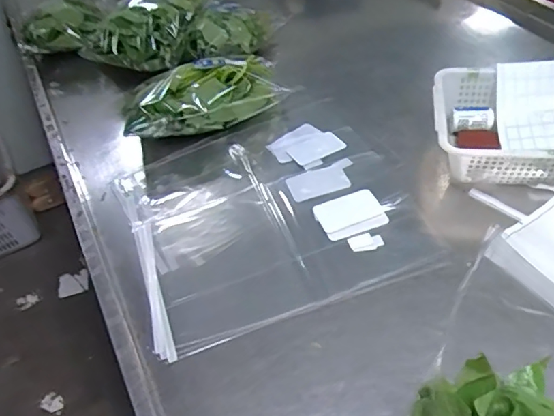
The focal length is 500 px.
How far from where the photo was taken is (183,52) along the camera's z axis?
105.6 cm

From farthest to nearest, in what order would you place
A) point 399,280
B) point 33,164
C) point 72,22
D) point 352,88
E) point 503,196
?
point 33,164
point 72,22
point 352,88
point 503,196
point 399,280

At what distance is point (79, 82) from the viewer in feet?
3.78

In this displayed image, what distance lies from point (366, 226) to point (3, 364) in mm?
1230

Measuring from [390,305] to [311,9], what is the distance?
121.3 centimetres

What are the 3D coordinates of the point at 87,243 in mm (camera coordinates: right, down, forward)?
(-271, 51, 733)

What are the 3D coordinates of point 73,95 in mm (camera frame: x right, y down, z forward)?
(-469, -259, 1184)

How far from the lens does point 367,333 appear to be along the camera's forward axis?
0.64 metres

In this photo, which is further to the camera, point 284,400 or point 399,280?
point 399,280

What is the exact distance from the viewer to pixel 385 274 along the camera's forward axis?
2.298 ft

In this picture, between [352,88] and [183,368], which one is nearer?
[183,368]

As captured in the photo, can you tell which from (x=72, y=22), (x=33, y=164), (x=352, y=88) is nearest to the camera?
(x=352, y=88)

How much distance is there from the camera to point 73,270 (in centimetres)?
170.5

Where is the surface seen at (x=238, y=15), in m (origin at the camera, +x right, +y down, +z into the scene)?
(-0.085, -0.431, 1.122)

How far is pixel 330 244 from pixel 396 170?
0.20 m

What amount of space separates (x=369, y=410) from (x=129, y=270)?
0.38 metres

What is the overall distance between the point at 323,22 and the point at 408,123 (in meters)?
0.80

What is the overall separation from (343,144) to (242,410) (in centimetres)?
50.0

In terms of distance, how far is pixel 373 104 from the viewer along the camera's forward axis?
970 mm

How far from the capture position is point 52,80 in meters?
1.10

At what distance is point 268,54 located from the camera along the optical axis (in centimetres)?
120.7

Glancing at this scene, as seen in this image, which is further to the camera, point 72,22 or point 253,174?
point 72,22

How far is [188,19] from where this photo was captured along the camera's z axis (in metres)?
1.08
